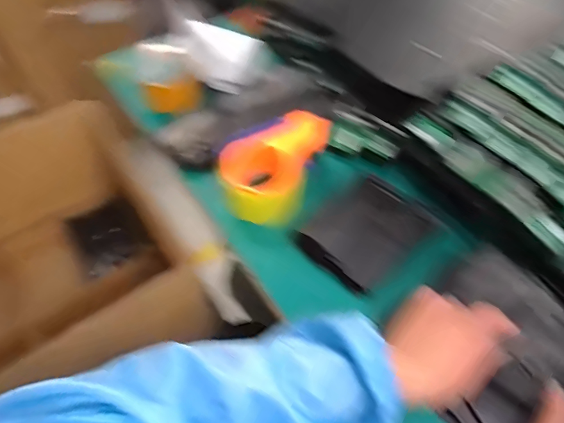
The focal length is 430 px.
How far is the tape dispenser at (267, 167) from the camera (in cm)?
59.0
